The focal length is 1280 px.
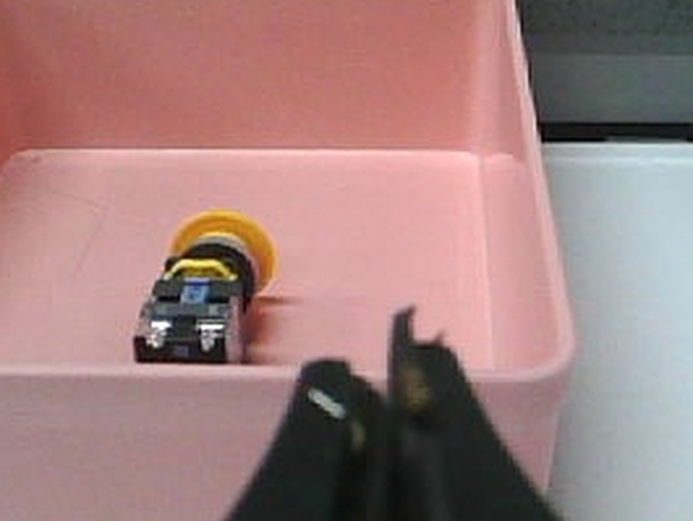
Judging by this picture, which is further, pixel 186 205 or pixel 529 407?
pixel 186 205

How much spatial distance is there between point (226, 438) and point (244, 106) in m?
0.310

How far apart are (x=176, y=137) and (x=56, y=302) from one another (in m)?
0.129

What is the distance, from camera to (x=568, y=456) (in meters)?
0.419

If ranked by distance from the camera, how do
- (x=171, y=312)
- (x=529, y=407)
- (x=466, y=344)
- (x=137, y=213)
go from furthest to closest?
(x=137, y=213) → (x=466, y=344) → (x=171, y=312) → (x=529, y=407)

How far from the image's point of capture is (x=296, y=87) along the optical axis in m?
0.580

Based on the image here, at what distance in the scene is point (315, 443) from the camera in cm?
9.7

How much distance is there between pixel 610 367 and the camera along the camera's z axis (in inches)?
17.99

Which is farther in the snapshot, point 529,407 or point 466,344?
point 466,344

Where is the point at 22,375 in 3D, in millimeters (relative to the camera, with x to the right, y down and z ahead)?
(-71, 25, 289)

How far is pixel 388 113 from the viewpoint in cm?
58.5

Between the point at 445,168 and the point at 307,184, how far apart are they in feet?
0.211

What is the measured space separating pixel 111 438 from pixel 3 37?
32.0cm

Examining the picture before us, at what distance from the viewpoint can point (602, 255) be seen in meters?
0.521

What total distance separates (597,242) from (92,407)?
287 millimetres

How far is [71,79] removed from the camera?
22.90 inches

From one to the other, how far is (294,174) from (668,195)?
165 millimetres

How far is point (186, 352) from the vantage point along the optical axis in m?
0.413

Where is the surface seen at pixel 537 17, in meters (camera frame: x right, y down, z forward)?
(0.087, -0.111, 0.579)

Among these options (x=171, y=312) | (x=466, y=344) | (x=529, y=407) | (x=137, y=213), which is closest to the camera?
(x=529, y=407)

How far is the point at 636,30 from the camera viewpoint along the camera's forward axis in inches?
22.77

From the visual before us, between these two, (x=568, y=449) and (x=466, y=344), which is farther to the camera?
(x=466, y=344)

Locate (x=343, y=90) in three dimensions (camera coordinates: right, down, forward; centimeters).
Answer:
(-0.1, -7.7, 58.0)
